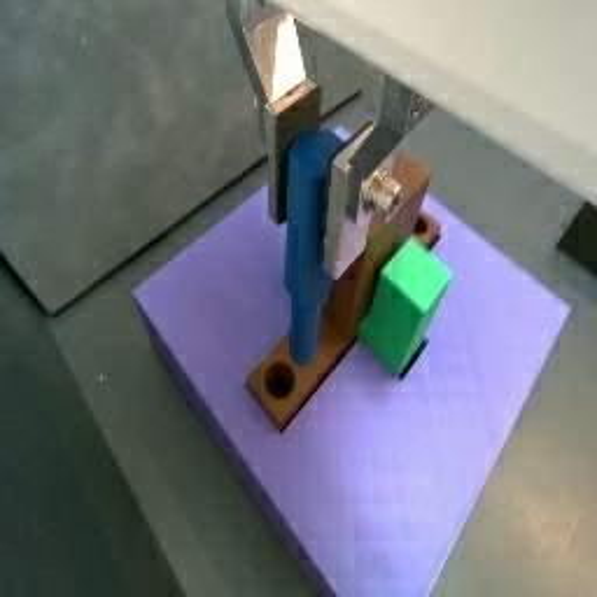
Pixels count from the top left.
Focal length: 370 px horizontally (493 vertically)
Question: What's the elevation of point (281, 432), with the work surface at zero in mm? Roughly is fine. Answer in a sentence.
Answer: Its height is 52 millimetres.

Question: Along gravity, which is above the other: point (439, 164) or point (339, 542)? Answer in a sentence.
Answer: Point (339, 542) is higher.

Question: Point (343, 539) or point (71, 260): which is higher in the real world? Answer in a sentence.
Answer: Point (343, 539) is higher.

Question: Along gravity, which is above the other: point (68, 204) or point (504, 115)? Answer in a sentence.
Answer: Point (504, 115) is higher.

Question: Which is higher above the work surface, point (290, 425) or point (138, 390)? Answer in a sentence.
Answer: It's point (290, 425).

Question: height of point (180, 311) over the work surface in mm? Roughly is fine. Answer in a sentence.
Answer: Its height is 53 millimetres.

